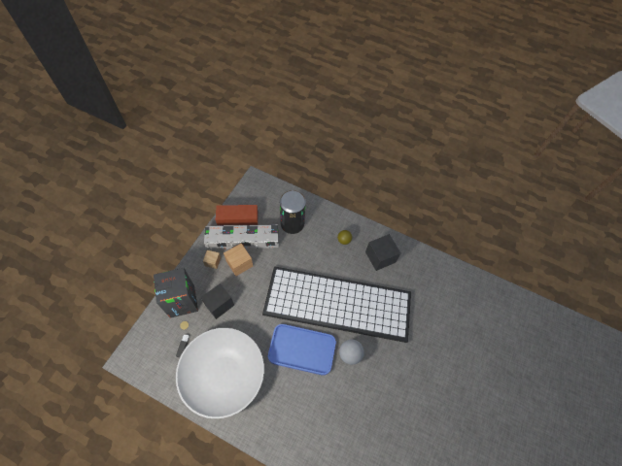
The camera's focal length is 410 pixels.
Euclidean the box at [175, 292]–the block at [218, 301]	4.0 in.
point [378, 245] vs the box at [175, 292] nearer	The box at [175, 292].
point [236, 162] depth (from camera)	94.0 in.
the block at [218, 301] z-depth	37.7 in.
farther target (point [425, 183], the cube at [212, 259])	Point [425, 183].
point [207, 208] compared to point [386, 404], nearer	Point [386, 404].
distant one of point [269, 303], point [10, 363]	Point [10, 363].
